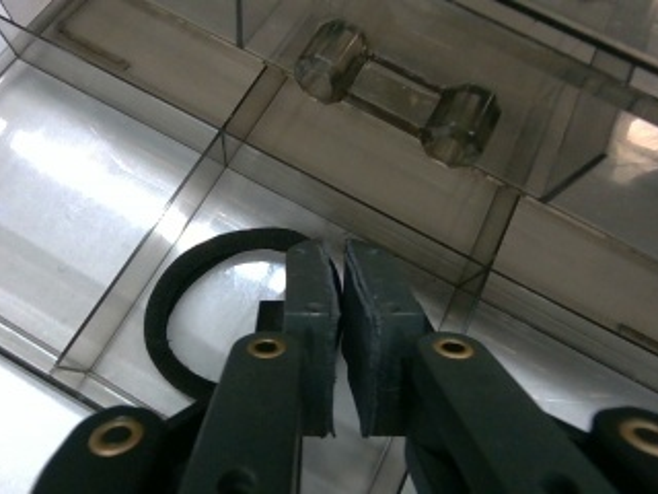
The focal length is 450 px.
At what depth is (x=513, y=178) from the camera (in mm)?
92

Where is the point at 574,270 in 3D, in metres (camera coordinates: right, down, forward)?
(0.069, 0.007, 0.132)

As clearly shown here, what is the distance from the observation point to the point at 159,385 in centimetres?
10.5

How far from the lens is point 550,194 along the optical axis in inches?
3.57

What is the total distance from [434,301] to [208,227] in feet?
0.21

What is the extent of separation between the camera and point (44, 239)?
11.2cm

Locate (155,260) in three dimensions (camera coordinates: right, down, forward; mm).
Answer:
(-46, 4, 115)

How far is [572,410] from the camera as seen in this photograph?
0.12 m

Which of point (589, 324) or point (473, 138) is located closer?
point (473, 138)

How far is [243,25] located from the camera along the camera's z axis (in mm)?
90

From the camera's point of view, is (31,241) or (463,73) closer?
(463,73)

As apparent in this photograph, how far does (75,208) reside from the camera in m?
0.12

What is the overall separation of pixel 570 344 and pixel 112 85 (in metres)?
0.15

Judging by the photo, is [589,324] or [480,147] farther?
[589,324]

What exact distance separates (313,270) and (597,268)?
0.301ft

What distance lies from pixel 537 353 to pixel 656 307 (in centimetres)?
3.9

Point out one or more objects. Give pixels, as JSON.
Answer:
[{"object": "black ring", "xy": [157, 313]}, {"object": "clear handle", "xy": [395, 93]}]

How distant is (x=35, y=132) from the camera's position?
123 millimetres
